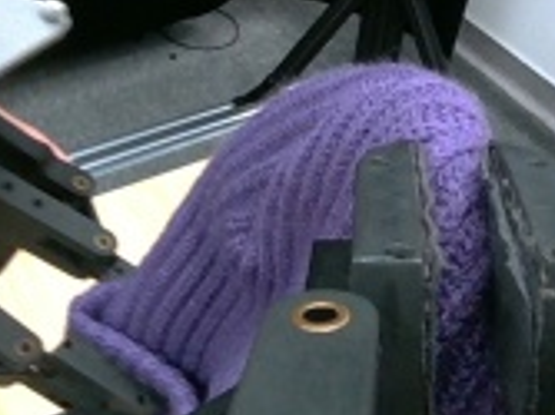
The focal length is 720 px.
What distance separates the spot at pixel (x=446, y=393) from the camera?
Options: 0.10 meters | 0.05 meters
0.10 meters
Depth check: which is nearer the camera, the spot at pixel (x=500, y=87) or the spot at pixel (x=383, y=157)?
Options: the spot at pixel (x=383, y=157) | the spot at pixel (x=500, y=87)
the spot at pixel (x=383, y=157)
I need the actual distance from the spot at pixel (x=131, y=104) to the spot at pixel (x=380, y=41), not the on-screen one.
Options: 0.59 meters | 0.30 meters
0.59 meters
Is the spot at pixel (x=470, y=310) more in the foreground than the spot at pixel (x=380, y=41)?
Options: Yes | No
Yes
How far is the spot at pixel (x=131, y=104) from where the picture was taken?
Options: 3.71 meters | 1.71 meters | 8.05 meters
1.71 meters
How far back from the lens is the spot at pixel (x=496, y=54)?
Options: 3.24 meters | 1.75 meters | 0.95 meters
1.75 meters
